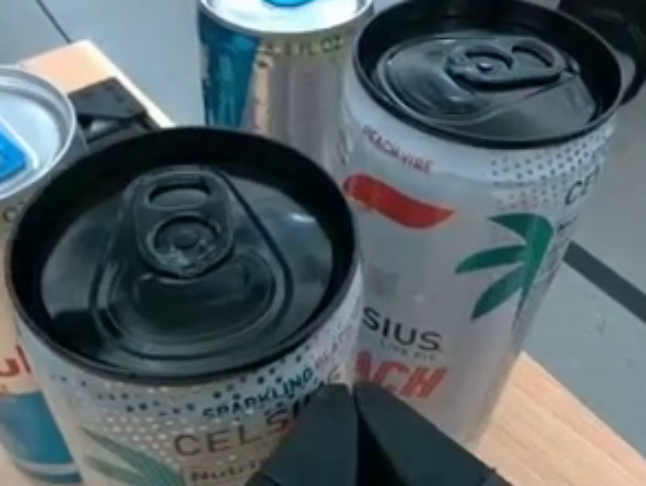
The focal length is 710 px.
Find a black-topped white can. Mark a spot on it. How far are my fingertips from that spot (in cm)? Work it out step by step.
Where the fingertips would meet: at (359, 410), depth ≈ 10.9 cm
Black-topped white can: at (179, 306), depth ≈ 10.4 cm
Forward = object depth − fingertip depth = 10.4 − 10.9 = -0.5 cm
Right of the fingertips ≈ -2.7 cm
Down from the fingertips ≈ -1.6 cm
Straight-line distance = √(forward² + right² + down²) = √((-0.5)² + (-2.7)² + (-1.6)²) = 3.2 cm
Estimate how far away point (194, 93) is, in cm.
204.1
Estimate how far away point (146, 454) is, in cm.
10.6
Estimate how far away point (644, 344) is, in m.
1.512
